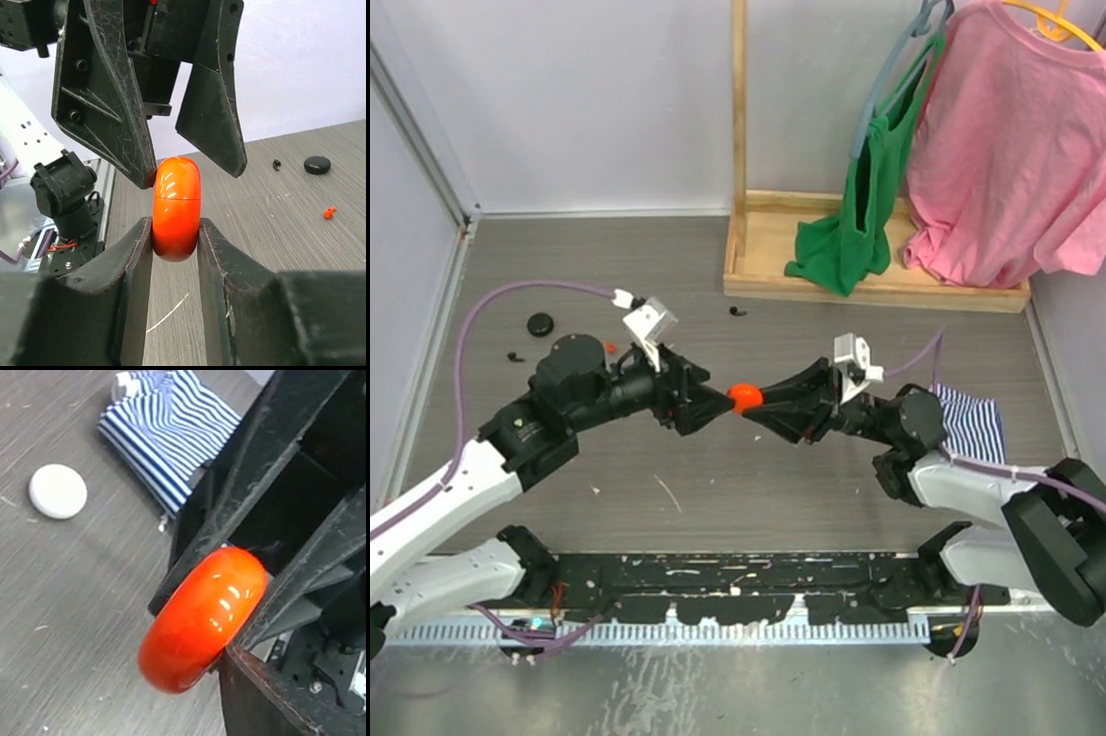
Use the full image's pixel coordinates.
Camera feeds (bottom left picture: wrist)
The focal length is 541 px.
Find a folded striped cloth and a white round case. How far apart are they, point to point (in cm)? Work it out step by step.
Folded striped cloth: at (170, 427), depth ~ 54.5 cm
White round case: at (59, 490), depth ~ 46.0 cm
Offset across the image ~ 13.1 cm
Depth offset = 54.5 - 46.0 = 8.5 cm
Distance = sqrt(offset across the image**2 + depth offset**2) = sqrt(13.1**2 + 8.5**2) = 15.6 cm
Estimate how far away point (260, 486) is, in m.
0.18
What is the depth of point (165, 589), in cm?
17.8
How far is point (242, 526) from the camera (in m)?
0.23
